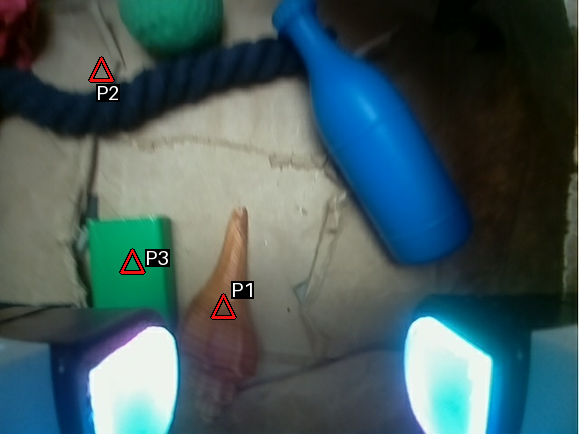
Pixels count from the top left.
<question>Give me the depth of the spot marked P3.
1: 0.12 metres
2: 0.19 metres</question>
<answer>1: 0.12 metres</answer>
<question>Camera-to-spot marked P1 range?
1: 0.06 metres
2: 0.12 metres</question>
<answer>2: 0.12 metres</answer>
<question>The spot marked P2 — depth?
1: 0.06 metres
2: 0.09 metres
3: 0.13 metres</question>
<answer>3: 0.13 metres</answer>
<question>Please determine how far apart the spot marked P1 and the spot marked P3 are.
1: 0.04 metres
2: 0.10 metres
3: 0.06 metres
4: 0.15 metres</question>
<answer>1: 0.04 metres</answer>
